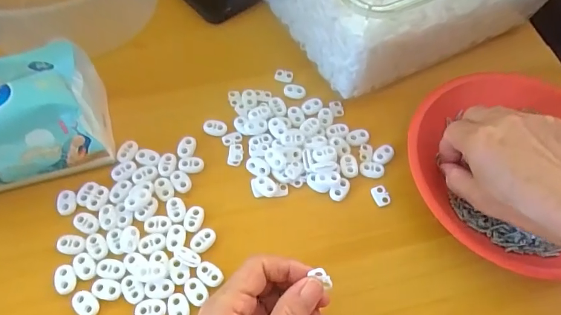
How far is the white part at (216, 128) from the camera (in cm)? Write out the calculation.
Edge pixels: (202, 126), (227, 129)
True size ≈ 2.4 cm
Size in the image = √((227 - 202)² + (129 - 126)²) = 25 px
Focal length ≈ 410 px
Distance from the camera = focal length × true size / size in the image = 410 × 2.4 / 25 = 39.4 cm
